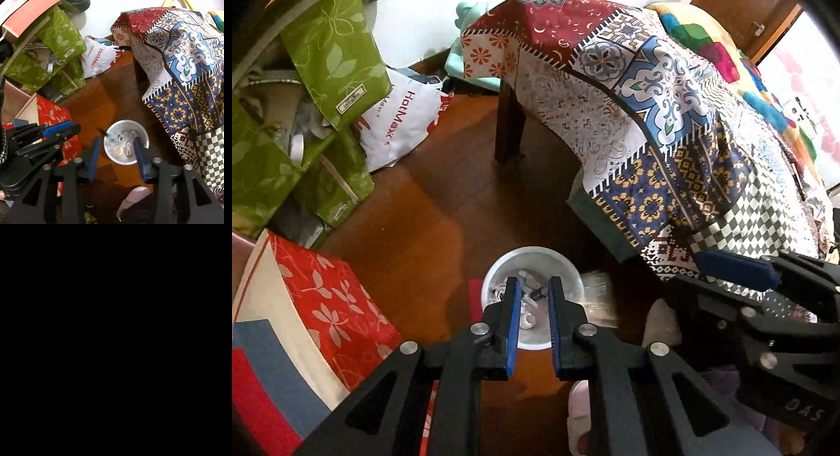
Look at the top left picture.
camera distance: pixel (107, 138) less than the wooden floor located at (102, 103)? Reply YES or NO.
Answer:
YES.
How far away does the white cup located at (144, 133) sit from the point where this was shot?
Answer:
41.0 cm.
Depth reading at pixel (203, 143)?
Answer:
17.2 cm.
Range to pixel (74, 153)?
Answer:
54.2 cm.
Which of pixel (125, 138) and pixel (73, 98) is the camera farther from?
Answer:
Pixel (73, 98).
